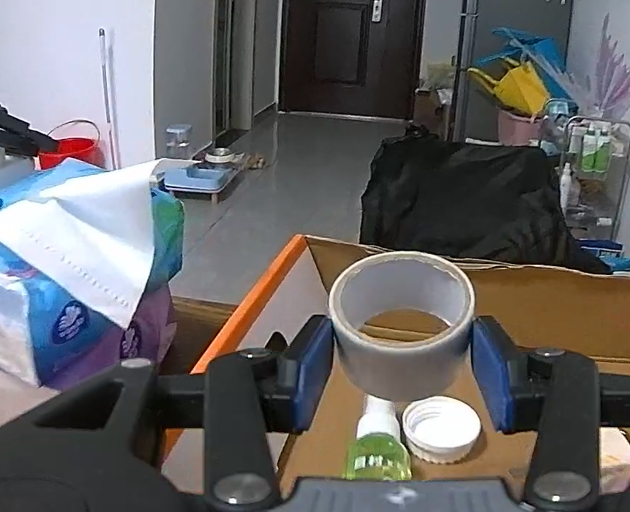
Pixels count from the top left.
Tell me the distance between the surface at (143, 131) and the surface at (479, 64).
A) 0.7 m B) 1.1 m C) 0.5 m D) 1.6 m
D) 1.6 m
The surface at (124, 115) and the surface at (411, 178): which is further from the camera?
A) the surface at (124, 115) B) the surface at (411, 178)
A) the surface at (124, 115)
What's the depth of the surface at (479, 64) in this frame?
A) 1.2 m B) 2.3 m
B) 2.3 m
Depth to the surface at (208, 66), please.
A) 1.0 m B) 5.5 m C) 3.1 m D) 1.8 m
C) 3.1 m
depth from camera for the surface at (143, 131)
A) 1.2 m B) 5.4 m C) 2.5 m D) 11.4 m
C) 2.5 m
How far back from the lens is the surface at (315, 200)?
A) 11.8 m B) 4.5 m C) 7.3 m D) 2.7 m
D) 2.7 m
How far is the surface at (162, 58) from me, looking through this camera?
A) 2.5 m B) 1.3 m
A) 2.5 m
